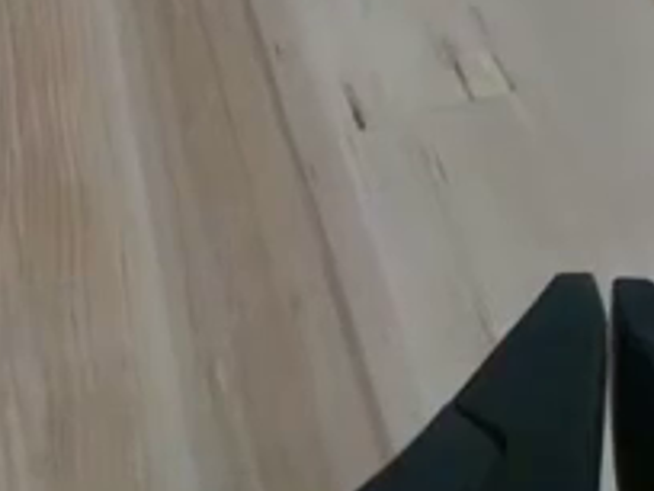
depth reading for the spot at pixel (x=277, y=30) (cm): 27
the spot at pixel (x=383, y=49) range from camera (cm): 26
estimated depth of the spot at pixel (x=498, y=357) (cm): 8
less depth (the spot at pixel (x=216, y=40) vs the spot at pixel (x=447, y=303)): spot at pixel (x=447, y=303)
3D dist the spot at pixel (x=383, y=49) to the spot at pixel (x=216, y=40) (cm): 4
measured depth of the spot at pixel (x=4, y=129) (cm): 26
the spot at pixel (x=578, y=136) z-depth (cm): 23
